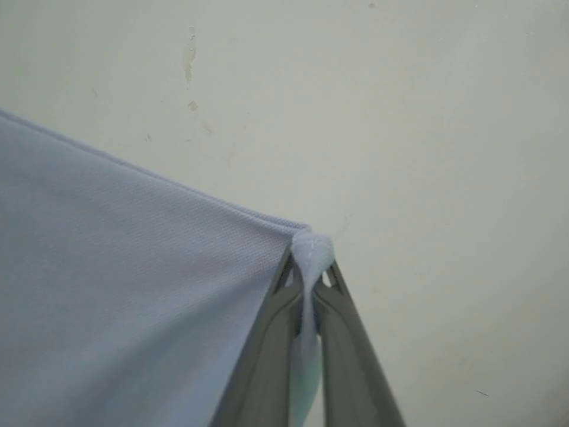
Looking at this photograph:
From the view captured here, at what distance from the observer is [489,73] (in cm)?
46.7

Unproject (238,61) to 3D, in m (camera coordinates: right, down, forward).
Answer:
(-0.078, -0.259, 0.503)

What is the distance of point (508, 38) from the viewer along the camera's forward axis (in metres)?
0.455

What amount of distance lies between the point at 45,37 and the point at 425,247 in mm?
765

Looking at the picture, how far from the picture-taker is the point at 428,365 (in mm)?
558

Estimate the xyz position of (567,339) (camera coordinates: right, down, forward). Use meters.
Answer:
(0.541, 0.243, 0.498)

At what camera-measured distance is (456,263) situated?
517 millimetres

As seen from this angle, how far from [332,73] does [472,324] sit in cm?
53.8

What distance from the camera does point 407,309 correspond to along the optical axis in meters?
0.540

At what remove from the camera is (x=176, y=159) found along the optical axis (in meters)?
0.532

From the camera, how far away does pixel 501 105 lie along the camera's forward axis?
47.2 cm

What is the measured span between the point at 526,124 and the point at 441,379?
0.512 meters

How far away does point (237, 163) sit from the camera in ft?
1.730

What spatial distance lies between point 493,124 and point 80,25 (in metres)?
0.733

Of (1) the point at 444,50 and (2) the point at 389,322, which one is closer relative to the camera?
(1) the point at 444,50
